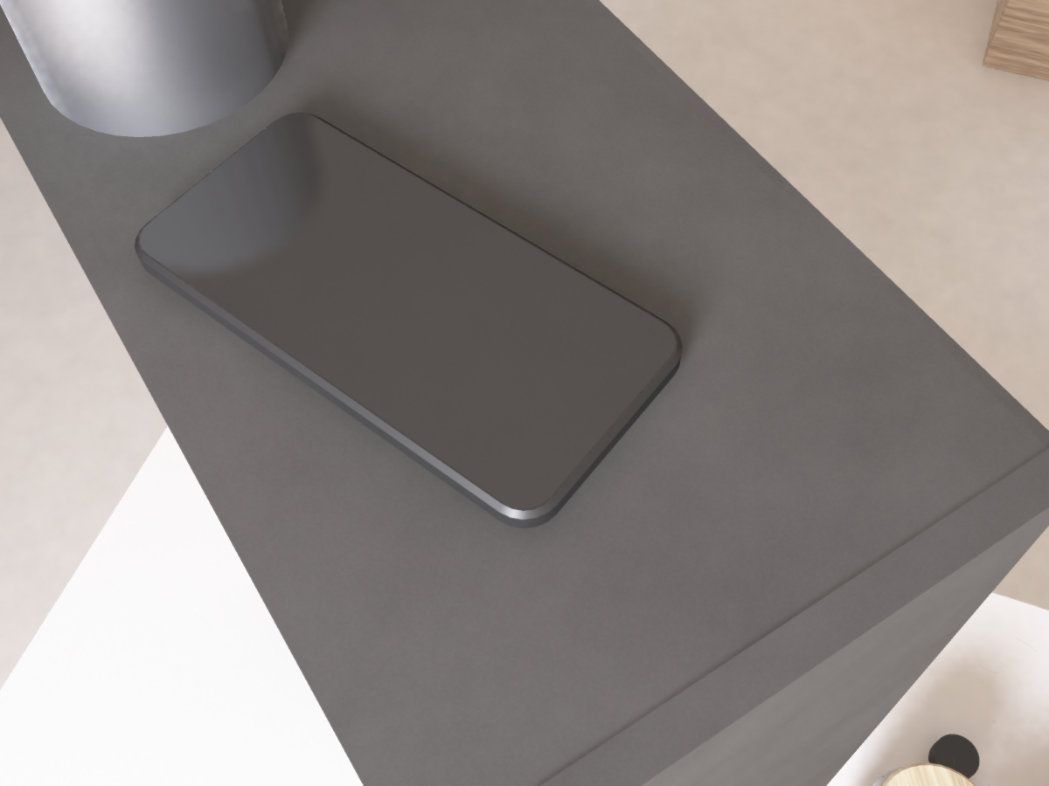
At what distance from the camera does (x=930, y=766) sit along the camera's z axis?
2.402 feet

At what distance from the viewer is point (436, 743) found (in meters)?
0.247

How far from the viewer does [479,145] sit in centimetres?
34.4

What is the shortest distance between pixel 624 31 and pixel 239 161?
134 millimetres

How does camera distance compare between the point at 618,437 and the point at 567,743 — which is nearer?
the point at 567,743

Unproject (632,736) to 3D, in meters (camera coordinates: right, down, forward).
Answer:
(0.024, 0.075, 0.246)

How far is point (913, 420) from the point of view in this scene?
28.9cm

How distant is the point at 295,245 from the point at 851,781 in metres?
0.721

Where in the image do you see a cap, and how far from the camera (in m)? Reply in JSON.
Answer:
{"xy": [955, 754], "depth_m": 0.859}

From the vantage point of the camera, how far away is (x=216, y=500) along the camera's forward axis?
0.280m

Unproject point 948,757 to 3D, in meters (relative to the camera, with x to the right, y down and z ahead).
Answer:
(0.324, 0.279, 0.859)

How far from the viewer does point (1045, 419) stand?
2.106 metres

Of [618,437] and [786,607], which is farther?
[618,437]

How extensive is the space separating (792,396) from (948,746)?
68.0 centimetres

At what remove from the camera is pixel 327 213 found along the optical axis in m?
0.320

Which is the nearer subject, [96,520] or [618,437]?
[618,437]

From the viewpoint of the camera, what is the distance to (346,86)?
0.359 metres

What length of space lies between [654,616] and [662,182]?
5.36 inches
